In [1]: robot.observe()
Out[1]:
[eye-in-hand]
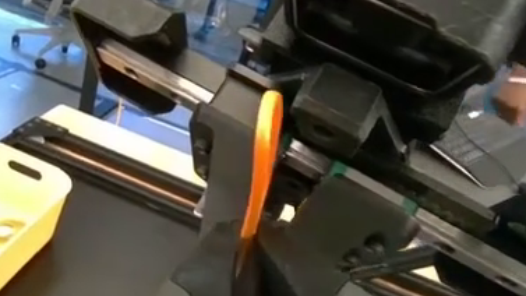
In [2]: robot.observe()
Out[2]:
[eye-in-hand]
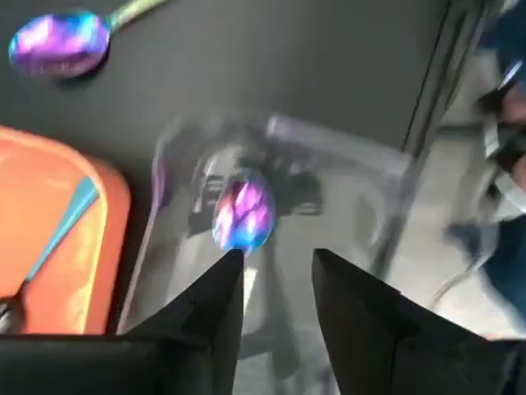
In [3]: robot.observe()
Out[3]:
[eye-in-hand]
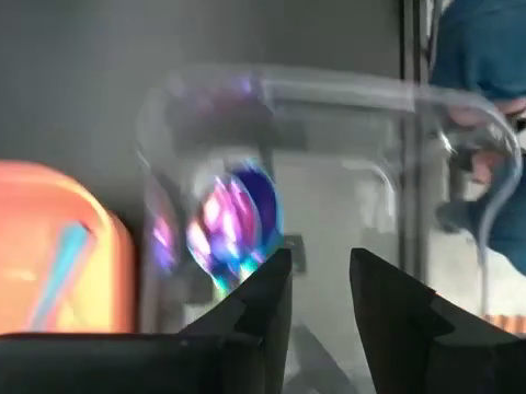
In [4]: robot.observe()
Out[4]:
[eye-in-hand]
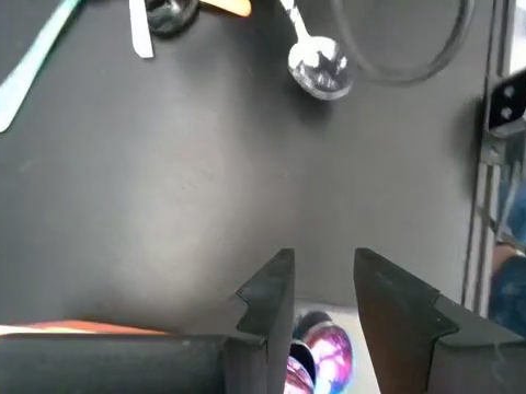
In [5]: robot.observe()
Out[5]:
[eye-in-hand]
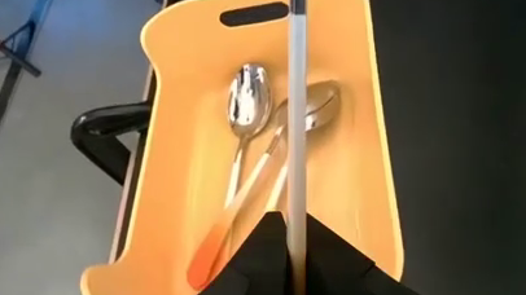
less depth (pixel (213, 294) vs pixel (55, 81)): Pixel (213, 294).
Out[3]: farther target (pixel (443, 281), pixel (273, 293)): Pixel (443, 281).
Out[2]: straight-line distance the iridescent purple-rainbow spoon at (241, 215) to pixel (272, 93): 3.8 in.
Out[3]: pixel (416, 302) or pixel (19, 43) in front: Pixel (416, 302).
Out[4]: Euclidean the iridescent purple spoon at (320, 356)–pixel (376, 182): 5.5 in.
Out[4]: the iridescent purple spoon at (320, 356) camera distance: 9.1 in.
